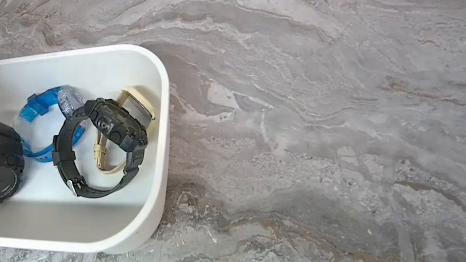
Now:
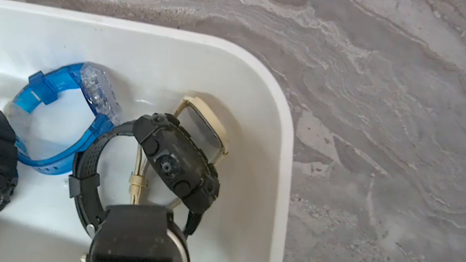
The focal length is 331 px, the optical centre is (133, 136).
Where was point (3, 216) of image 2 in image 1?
[19, 197]
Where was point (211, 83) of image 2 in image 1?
[137, 78]
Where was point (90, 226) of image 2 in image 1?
[69, 182]
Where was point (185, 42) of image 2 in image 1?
[106, 52]
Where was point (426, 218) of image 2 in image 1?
[304, 128]
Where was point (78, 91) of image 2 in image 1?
[57, 104]
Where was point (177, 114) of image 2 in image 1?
[120, 102]
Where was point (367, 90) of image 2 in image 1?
[254, 57]
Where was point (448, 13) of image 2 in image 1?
out of view
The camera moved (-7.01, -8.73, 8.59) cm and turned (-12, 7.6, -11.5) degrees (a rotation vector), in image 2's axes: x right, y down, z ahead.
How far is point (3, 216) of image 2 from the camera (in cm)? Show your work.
Match in image 1: (19, 197)
Lens distortion: small, but non-square pixels can throw off triangulation
Depth by eye: about 22.5 cm
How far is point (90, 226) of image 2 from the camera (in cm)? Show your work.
Match in image 1: (69, 182)
Lens distortion: small, but non-square pixels can throw off triangulation
Depth by eye: about 19.2 cm
